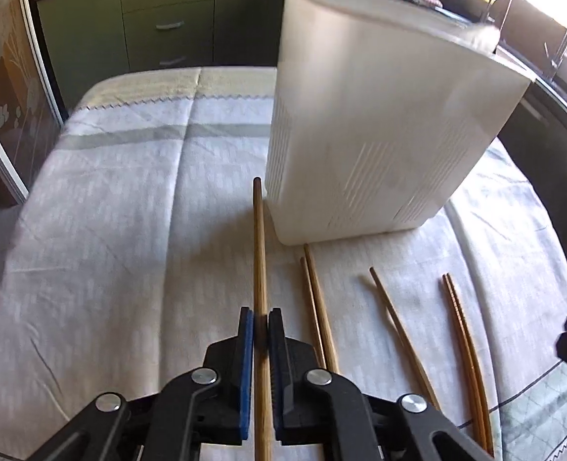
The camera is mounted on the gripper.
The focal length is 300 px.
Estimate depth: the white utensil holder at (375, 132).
132 mm
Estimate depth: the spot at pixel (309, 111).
121 mm
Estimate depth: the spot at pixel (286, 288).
193 mm
